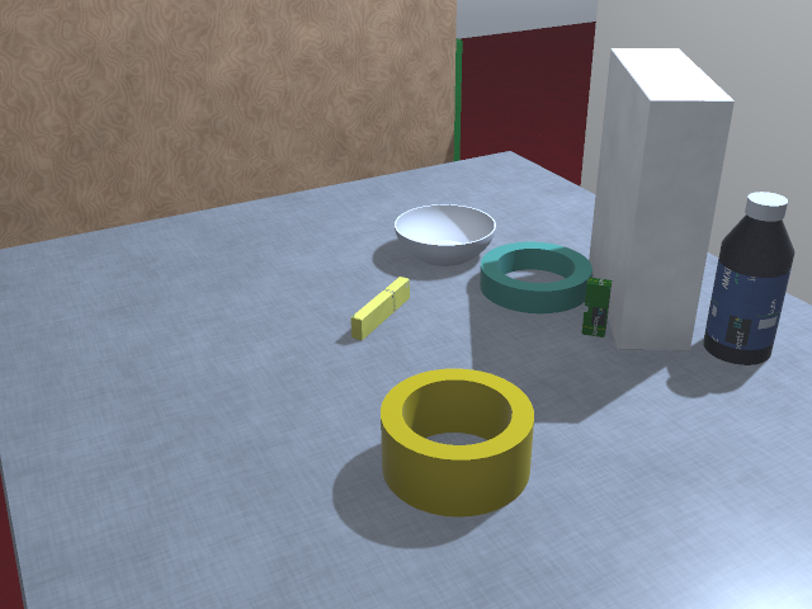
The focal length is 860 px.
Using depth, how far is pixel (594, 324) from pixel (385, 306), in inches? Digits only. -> 7
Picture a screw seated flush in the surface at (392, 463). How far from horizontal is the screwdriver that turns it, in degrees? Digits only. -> 0
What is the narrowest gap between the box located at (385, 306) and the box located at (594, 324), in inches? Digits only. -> 7
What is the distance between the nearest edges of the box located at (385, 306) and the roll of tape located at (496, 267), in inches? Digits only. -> 3
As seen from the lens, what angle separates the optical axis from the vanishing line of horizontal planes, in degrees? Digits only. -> 29
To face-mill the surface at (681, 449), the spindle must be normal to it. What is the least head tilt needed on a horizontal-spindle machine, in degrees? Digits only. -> 90
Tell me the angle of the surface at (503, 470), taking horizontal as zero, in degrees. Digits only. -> 90
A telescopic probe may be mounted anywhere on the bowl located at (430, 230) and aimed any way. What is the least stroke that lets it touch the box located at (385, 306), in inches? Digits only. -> 2
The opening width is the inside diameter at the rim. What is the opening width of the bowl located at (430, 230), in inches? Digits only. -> 4
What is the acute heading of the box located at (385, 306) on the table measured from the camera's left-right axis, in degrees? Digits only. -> 61
